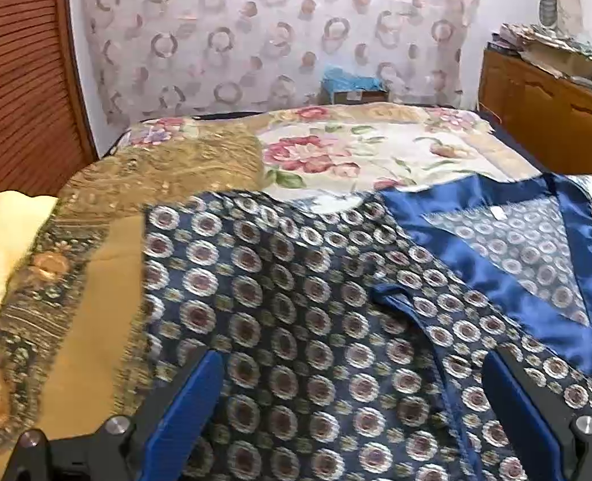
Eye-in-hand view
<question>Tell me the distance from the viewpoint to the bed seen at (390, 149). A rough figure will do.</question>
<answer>roughly 104 centimeters</answer>
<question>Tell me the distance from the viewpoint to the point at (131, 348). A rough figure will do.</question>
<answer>roughly 14 centimeters</answer>
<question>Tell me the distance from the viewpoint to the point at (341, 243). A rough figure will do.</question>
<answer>roughly 25 centimeters</answer>
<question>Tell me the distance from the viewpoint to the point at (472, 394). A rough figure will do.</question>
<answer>roughly 16 centimeters</answer>
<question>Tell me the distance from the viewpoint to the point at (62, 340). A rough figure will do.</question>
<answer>roughly 16 centimeters</answer>
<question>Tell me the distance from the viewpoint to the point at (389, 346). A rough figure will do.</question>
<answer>roughly 19 centimeters</answer>
